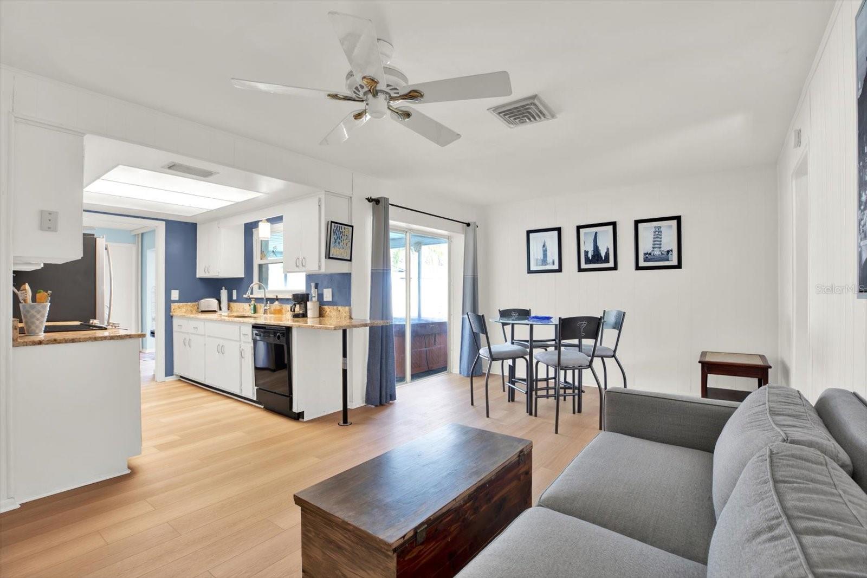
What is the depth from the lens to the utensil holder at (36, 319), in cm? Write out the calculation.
Edges: (34, 302), (34, 336)
Real span parallel to the image plane: about 21.3 cm
Span in the image = 336 - 302 = 34 px
Focal length: about 420 px
Depth = focal length * real span / span in the image = 420 * 21.3 / 34 = 263.1 cm
